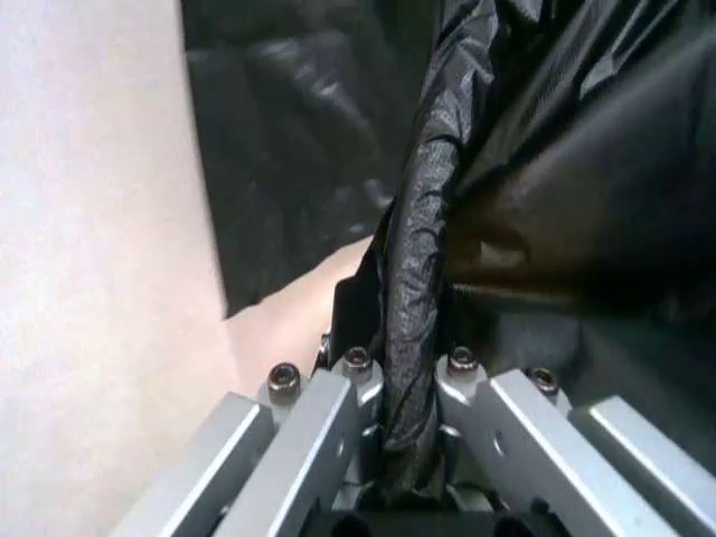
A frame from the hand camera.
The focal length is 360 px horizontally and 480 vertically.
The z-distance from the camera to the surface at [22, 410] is 9.2 inches.
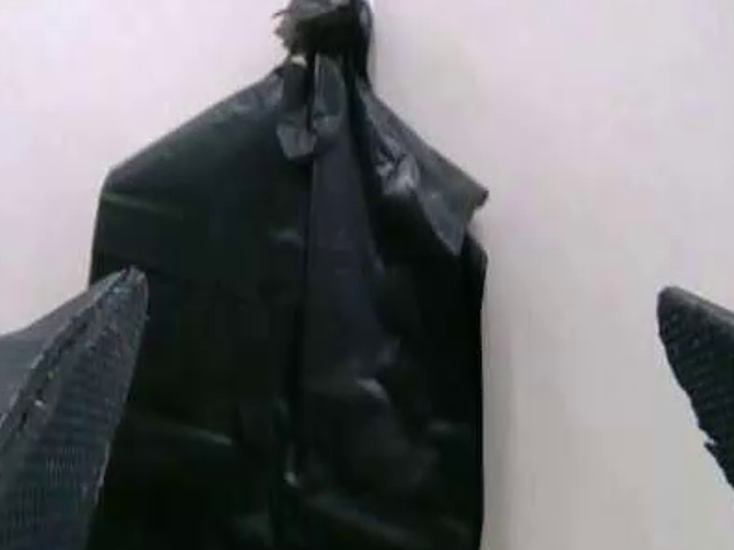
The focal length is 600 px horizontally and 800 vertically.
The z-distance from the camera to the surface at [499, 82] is 17.4 inches.
